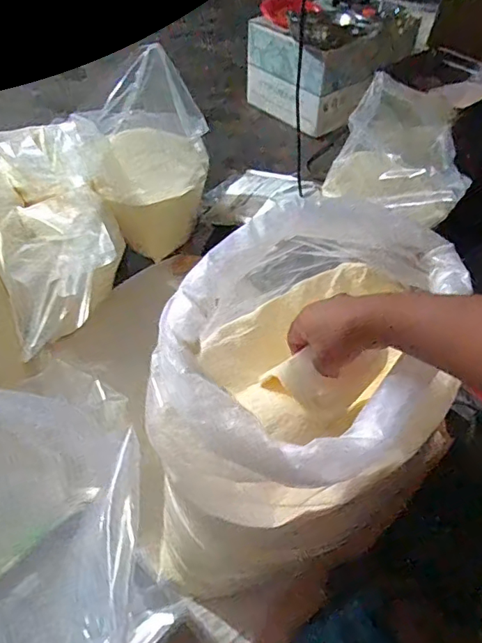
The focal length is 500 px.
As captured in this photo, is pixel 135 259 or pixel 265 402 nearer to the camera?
pixel 265 402

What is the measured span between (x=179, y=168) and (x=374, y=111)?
0.412 metres

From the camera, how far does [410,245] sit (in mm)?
676

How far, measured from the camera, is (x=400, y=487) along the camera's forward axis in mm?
763

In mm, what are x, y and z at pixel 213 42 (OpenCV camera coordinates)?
(-86, -875, 1570)

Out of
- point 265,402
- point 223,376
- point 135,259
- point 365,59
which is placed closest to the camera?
point 265,402

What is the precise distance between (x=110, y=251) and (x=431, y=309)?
0.623m

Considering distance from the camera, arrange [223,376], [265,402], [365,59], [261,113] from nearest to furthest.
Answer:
1. [265,402]
2. [223,376]
3. [365,59]
4. [261,113]

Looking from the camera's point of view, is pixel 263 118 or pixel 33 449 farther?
pixel 263 118

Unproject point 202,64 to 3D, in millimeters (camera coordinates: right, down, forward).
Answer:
(-123, -815, 1590)

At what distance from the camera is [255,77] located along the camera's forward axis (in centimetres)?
156.4

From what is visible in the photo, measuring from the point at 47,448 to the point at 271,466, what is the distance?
44.9 centimetres

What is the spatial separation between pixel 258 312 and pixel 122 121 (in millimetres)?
531

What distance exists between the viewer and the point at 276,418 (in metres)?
0.584

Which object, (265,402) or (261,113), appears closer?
(265,402)

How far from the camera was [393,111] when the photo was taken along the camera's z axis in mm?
987

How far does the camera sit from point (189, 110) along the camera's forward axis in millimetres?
1039

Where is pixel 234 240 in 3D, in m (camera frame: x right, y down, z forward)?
(-0.008, -0.096, 0.593)

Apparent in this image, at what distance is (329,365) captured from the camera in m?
0.522

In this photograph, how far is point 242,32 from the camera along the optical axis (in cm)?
154.0

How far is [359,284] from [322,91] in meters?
0.917

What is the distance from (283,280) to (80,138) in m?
0.561

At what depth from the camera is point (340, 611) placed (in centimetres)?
68.4
